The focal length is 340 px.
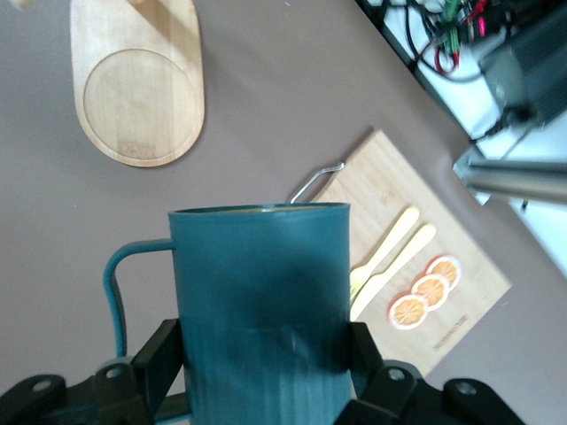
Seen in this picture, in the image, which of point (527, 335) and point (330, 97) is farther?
point (527, 335)

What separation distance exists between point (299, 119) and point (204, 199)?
15.7cm

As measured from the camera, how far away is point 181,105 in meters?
0.39

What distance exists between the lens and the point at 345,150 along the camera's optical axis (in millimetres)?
452

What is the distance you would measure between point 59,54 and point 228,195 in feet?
0.78

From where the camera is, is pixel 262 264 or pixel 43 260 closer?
pixel 262 264

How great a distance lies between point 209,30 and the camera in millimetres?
394

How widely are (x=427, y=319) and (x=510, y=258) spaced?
6.76 inches

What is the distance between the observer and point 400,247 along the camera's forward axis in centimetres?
47.1

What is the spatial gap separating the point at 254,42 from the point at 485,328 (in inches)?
21.65

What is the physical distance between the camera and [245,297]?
0.12 metres

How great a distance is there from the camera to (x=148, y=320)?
43.9 cm

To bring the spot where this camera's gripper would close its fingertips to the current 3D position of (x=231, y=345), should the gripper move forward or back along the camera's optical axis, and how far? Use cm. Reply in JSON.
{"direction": "back", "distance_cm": 4.1}

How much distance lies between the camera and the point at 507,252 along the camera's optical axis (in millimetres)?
535

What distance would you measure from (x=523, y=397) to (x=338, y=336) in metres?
0.66

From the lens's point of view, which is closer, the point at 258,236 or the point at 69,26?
the point at 258,236

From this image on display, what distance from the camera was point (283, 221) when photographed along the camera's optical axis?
0.386 ft

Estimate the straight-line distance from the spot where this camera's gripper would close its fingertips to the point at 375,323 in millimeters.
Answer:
365

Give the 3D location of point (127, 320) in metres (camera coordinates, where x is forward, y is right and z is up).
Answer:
(0.433, -0.202, -0.133)

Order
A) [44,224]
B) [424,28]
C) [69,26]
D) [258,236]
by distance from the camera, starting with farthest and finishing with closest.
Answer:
[424,28]
[44,224]
[69,26]
[258,236]

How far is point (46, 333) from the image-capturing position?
1.363ft

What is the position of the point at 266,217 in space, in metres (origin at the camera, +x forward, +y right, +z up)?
(0.116, -0.007, 0.000)

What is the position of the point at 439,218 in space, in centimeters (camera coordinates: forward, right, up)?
(47.9, 21.5, -0.3)

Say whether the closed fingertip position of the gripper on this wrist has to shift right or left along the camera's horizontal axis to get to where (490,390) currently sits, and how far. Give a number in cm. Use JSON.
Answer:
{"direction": "right", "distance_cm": 7.0}

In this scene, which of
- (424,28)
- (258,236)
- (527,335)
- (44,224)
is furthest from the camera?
(527,335)

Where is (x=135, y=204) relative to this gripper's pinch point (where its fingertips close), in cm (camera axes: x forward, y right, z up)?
(24.7, -17.0, 7.7)

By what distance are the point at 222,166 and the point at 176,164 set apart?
0.180 ft
